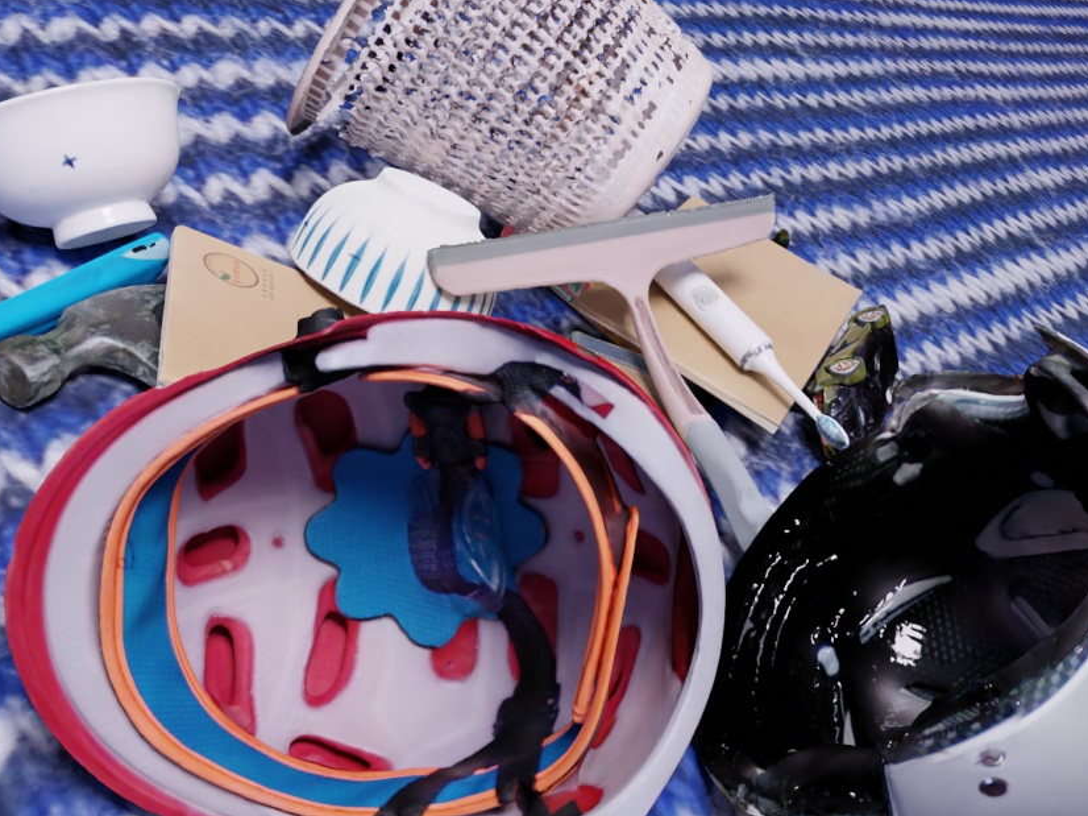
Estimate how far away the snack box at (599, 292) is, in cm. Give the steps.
Edges: (501, 230), (695, 329)
Physical span across the line of sight ≈ 14.7 cm
Span in pixels = √((695 − 501)² + (329 − 230)²) = 218 px
Focal length ≈ 1210 px
Distance from the camera = focal length × physical span ÷ span in pixels = 1210 × 14.7 ÷ 218 = 81.6 cm
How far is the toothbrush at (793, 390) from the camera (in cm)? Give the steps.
Edges: (775, 233), (806, 409)
Physical span across the line of sight ≈ 13.2 cm
Span in pixels = √((806 − 775)² + (409 − 233)²) = 179 px
Distance from the camera = focal length × physical span ÷ span in pixels = 1210 × 13.2 ÷ 179 = 89.2 cm
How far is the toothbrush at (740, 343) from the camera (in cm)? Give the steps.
Edges: (668, 264), (849, 445)
Physical span across the line of sight ≈ 16.1 cm
Span in pixels = √((849 − 668)² + (445 − 264)²) = 256 px
Distance from the camera = focal length × physical span ÷ span in pixels = 1210 × 16.1 ÷ 256 = 76.1 cm
